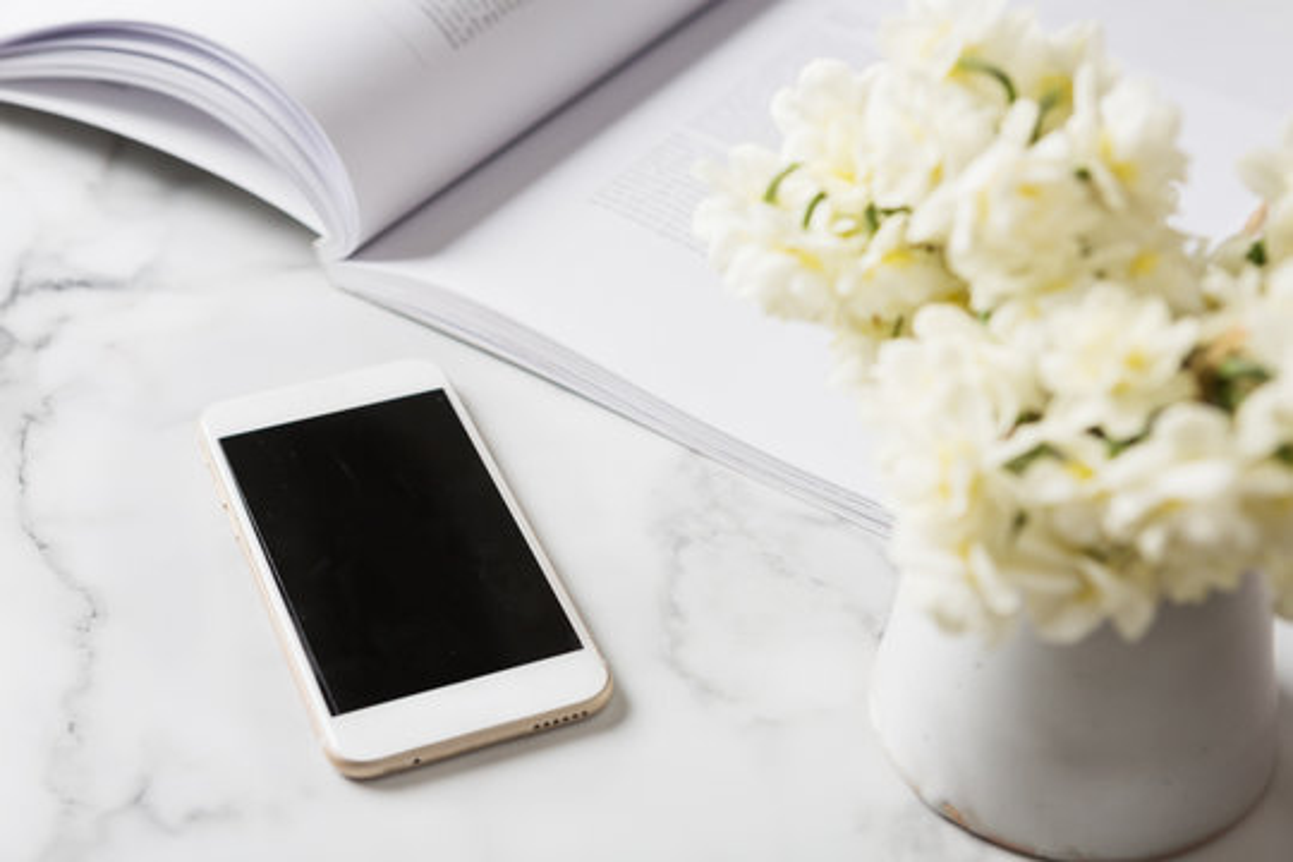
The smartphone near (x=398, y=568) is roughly 2.6 inches across.
